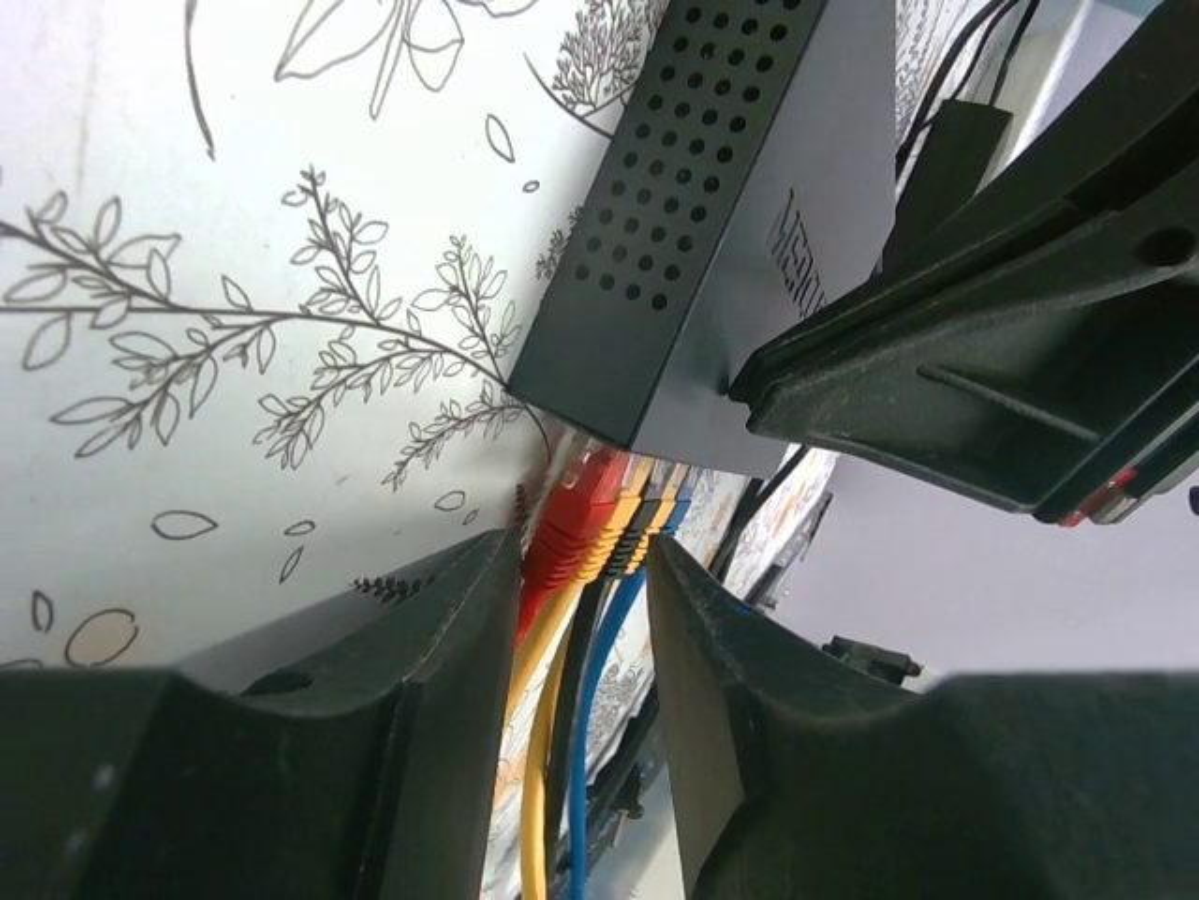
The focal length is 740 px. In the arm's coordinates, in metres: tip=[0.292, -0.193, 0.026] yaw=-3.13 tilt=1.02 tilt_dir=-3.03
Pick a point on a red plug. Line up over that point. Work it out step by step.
Red plug: at (581, 505)
Going straight down, the gripper lands at: (549, 531)
Gap right in the image ≈ 0.007 m
Gap up in the image ≈ 0.004 m
Image right, in the arm's axes = (cos(yaw), sin(yaw)) = (cos(-3.13), sin(-3.13)) = (-1.000, -0.012)
Image up, in the arm's axes = (-sin(yaw), cos(yaw)) = (0.012, -1.000)
Move = gap right * image right + gap up * image up = 0.007 * (-1.000, -0.012) + 0.004 * (0.012, -1.000) = (-0.007, -0.004) m
Target = tip + move = (0.292, -0.193) + (-0.007, -0.004) = (0.285, -0.197) m
Distance to move = sqrt((-0.007)^2 + (-0.004)^2) = 0.008 m
Lined up before moving (within 0.02 m)? 0.008 < 0.02, so yes
